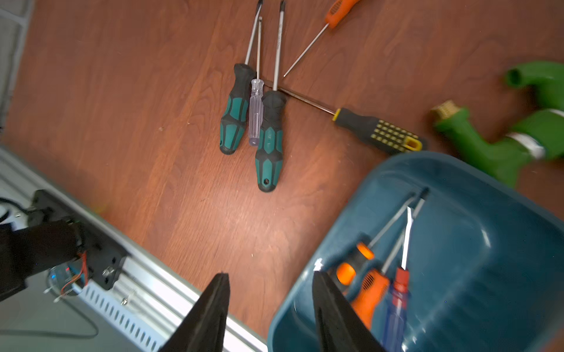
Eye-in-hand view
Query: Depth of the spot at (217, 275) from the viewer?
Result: ~3.5 inches
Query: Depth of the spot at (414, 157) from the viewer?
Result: ~6.2 inches
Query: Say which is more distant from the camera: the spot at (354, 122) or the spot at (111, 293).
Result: the spot at (111, 293)
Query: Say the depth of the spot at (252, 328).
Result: ~10.6 inches
